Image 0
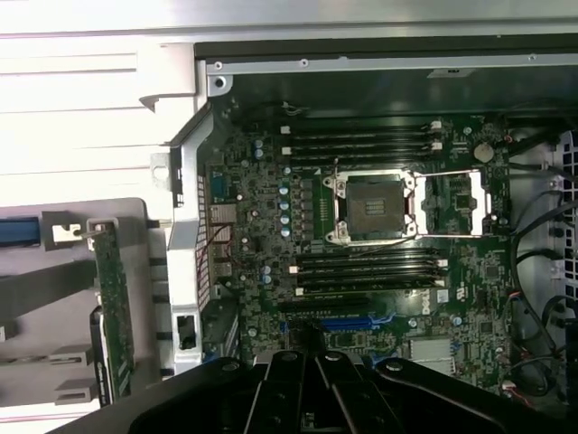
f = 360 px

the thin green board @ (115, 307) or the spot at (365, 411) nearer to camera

the spot at (365, 411)

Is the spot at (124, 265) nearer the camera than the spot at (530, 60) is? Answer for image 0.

no

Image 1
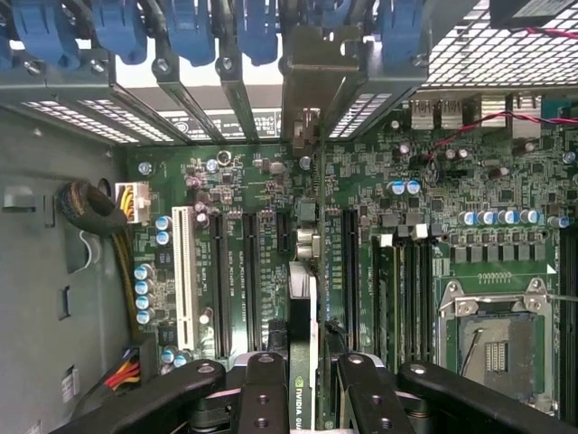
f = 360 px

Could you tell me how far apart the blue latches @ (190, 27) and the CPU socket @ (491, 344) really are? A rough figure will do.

roughly 25 cm

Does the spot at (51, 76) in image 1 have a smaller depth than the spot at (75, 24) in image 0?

yes

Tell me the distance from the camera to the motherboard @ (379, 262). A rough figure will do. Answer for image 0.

roughly 36 cm

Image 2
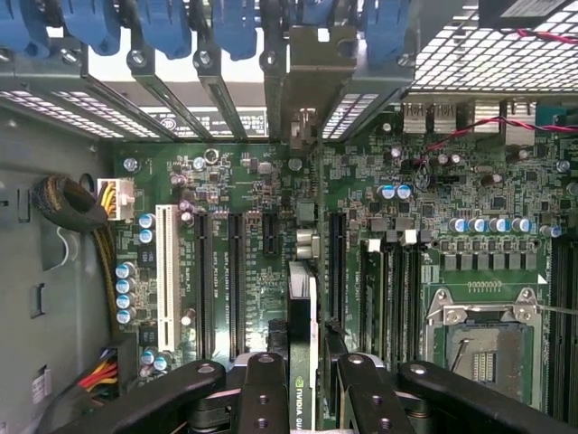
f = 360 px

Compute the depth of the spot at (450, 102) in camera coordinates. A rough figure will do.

roughly 20 cm

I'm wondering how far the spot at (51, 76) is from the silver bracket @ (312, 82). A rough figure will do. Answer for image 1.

roughly 8 cm

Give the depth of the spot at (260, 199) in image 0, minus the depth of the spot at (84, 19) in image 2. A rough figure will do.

26 cm

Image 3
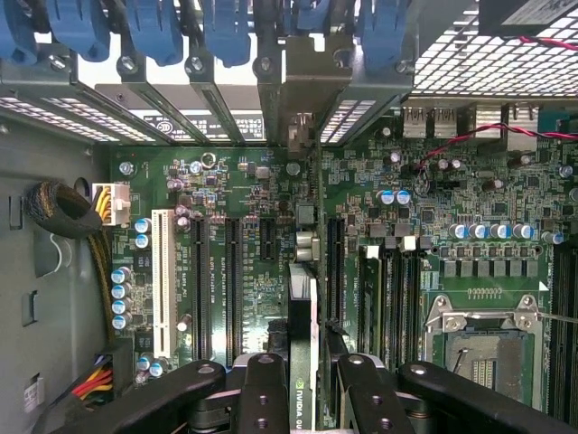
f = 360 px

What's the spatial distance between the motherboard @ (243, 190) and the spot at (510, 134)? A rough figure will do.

roughly 15 cm

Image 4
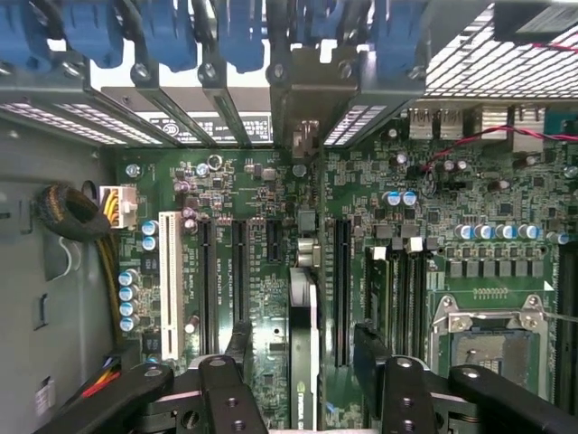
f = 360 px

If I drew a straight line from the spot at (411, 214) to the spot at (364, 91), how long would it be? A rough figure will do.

roughly 13 cm

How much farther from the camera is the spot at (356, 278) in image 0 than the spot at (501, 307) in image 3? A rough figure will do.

14 cm

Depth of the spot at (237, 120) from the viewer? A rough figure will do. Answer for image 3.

roughly 16 cm

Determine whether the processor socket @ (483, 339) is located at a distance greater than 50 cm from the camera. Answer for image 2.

no

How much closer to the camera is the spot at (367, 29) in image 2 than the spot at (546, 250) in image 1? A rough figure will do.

13 cm

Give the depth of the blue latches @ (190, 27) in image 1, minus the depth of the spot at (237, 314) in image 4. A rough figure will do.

-12 cm

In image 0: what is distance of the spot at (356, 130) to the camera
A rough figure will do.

roughly 35 cm

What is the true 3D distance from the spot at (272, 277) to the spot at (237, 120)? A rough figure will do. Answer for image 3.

roughly 10 cm

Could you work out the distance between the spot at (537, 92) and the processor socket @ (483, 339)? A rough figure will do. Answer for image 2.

roughly 15 cm

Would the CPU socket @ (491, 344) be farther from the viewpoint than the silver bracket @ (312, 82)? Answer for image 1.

yes

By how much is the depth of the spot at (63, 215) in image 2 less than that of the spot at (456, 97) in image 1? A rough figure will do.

4 cm

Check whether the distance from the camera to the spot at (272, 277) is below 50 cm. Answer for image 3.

yes

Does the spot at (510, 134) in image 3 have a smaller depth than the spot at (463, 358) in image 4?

yes

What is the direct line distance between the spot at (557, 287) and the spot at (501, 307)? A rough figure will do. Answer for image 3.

roughly 4 cm

